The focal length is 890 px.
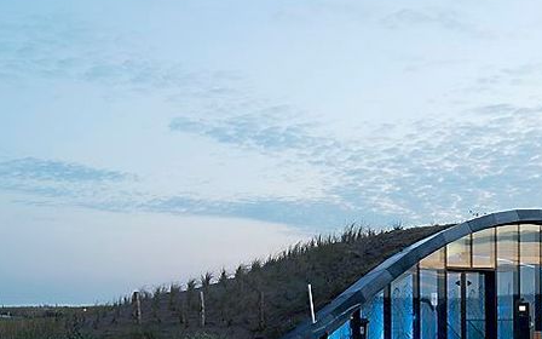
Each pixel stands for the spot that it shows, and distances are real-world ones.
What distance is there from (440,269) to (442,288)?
51 centimetres

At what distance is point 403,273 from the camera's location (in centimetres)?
2165

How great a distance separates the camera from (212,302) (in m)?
26.5

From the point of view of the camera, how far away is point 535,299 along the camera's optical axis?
24580mm

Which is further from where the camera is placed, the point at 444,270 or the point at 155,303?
the point at 155,303

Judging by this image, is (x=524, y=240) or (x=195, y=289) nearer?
(x=524, y=240)

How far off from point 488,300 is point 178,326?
850cm

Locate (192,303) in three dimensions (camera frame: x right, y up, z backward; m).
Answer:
(-2.43, -4.20, -27.52)

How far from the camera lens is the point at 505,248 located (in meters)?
23.9

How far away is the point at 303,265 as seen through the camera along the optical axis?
28.3 m

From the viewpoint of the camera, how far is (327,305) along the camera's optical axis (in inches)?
831

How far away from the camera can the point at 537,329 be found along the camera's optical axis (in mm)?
24058

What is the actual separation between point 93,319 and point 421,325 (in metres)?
12.7

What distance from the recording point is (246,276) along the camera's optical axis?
1152 inches

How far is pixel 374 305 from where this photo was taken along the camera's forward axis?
69.5 ft

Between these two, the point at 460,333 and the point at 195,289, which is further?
the point at 195,289

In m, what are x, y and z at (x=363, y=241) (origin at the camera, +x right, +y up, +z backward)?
(3.20, -2.51, -30.43)

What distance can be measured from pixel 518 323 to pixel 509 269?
150 centimetres

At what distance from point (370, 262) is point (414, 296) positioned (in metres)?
4.60

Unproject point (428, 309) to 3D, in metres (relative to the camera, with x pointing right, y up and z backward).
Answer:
(4.01, -3.56, -22.28)

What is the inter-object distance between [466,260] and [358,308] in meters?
3.92
